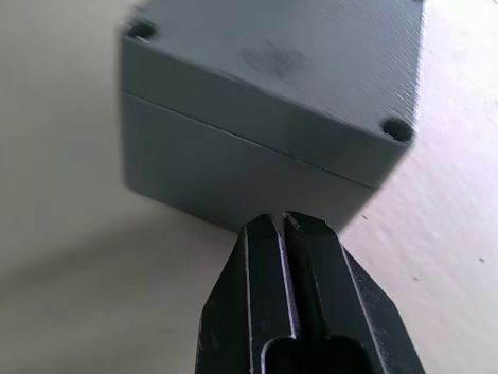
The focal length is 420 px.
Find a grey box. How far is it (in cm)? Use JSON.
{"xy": [269, 88], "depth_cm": 9.1}
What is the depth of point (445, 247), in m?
0.142
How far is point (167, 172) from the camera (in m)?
0.115
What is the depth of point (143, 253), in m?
0.116
